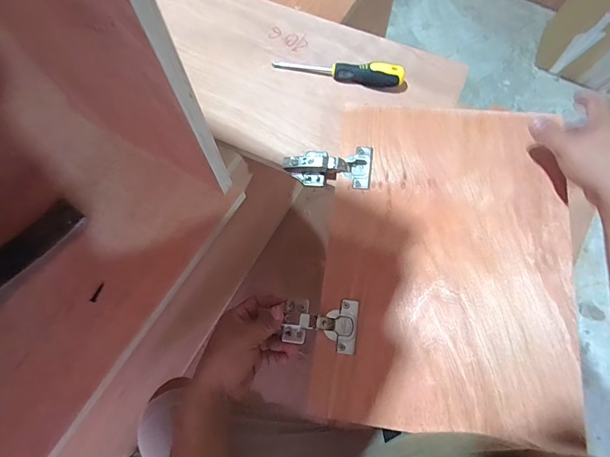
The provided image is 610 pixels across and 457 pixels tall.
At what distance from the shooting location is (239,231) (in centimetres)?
72.4

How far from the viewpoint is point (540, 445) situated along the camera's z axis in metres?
0.361

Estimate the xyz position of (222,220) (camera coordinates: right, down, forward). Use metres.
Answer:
(-0.113, -0.011, 0.480)

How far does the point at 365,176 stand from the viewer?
47.2cm

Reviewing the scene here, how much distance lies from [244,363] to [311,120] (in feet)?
1.167

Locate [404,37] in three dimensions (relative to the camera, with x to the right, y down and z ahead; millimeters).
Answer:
(379, -730, 1345)

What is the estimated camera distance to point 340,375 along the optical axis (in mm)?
400

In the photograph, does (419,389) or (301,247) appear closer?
(419,389)

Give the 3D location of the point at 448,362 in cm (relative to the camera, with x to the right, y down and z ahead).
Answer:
(16.2, 15.1, 39.5)

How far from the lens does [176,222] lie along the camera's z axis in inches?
18.71

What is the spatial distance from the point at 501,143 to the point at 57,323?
601mm

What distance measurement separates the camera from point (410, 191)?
1.507 ft

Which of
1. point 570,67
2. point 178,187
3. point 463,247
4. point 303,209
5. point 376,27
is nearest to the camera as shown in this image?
point 463,247

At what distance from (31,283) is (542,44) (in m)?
1.645

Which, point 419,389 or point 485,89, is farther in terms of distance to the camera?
point 485,89

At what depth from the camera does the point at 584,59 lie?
1189 mm

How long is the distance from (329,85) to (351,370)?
419 mm

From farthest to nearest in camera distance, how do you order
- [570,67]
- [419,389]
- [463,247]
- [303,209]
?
1. [570,67]
2. [303,209]
3. [463,247]
4. [419,389]

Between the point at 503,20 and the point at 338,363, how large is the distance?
63.55 inches

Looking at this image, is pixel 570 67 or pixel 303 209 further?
pixel 570 67

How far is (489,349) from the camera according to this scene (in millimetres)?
395

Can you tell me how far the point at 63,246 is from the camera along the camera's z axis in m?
0.451

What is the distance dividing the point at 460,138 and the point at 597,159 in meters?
0.150
